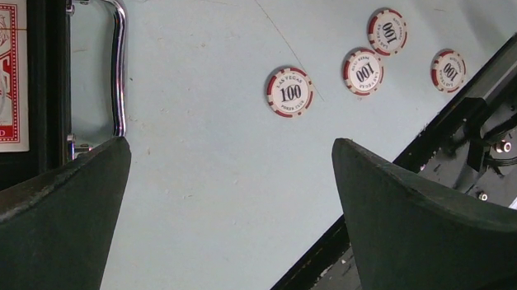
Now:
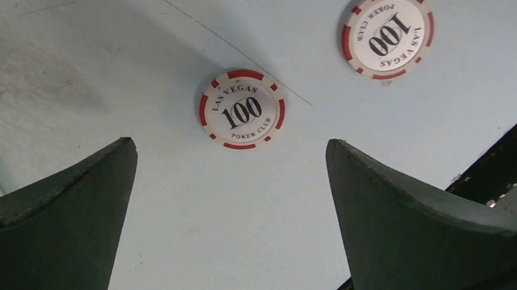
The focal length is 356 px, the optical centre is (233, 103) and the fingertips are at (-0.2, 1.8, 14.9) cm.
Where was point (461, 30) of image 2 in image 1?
[393, 80]
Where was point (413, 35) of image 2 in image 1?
[375, 75]
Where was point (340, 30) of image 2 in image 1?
[344, 62]
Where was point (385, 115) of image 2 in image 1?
[356, 117]
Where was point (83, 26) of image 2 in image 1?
[224, 17]
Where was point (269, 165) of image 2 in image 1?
[294, 132]
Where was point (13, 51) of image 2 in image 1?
[179, 17]
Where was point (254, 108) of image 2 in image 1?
[297, 92]
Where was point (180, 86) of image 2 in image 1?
[263, 67]
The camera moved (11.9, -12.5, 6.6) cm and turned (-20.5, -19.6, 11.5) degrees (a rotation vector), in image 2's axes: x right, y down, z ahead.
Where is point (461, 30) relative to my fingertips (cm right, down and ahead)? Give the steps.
In image 1: (393, 80)
Lens distortion: small
Without the rotation = (393, 80) rotated by (20.5, 19.6, -11.5) degrees = (585, -148)
Shift in y = -148 - 30 = -178 px
Pixels from centre = -148 - 103 = -251 px
Depth = (focal length · move down - pixels from centre · move ahead) / shift = (356 · (-12.5) - (-251) · 6.6) / (-178) = (-4450 - (-1656.6)) / (-178) = -2793.4 / (-178) = 15.7 cm
Right of the camera ≈ 10.2 cm
Down from the camera ≈ -3.3 cm
From the fingertips = (right, down, depth) - fingertips = (10.2, -3.3, 15.7) - (-0.2, 1.8, 14.9) = (10.4, -5.1, 0.8) cm
Would the fingertips close on that exact spot? no
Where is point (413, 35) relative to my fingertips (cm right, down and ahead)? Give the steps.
In image 1: (375, 75)
Lens distortion: small
Without the rotation = (375, 75) rotated by (20.5, 19.6, -11.5) degrees = (553, -147)
Shift in y = -147 - 35 = -182 px
Pixels from centre = -147 - 103 = -250 px
Depth = (focal length · move down - pixels from centre · move ahead) / shift = (356 · (-12.5) - (-250) · 6.6) / (-182) = (-4450 - (-1650)) / (-182) = -2800 / (-182) = 15.4 cm
Right of the camera = (x - centre x) · depth / focal length = (413 - 233) · 15.4 / 356 = 7.8 cm
Down from the camera = (y - centre y) · depth / focal length = (35 - 103) · 15.4 / 356 = -2.9 cm
From the fingertips = (right, down, depth) - fingertips = (7.8, -2.9, 15.4) - (-0.2, 1.8, 14.9) = (8.0, -4.7, 0.5) cm
Would the fingertips close on that exact spot? no
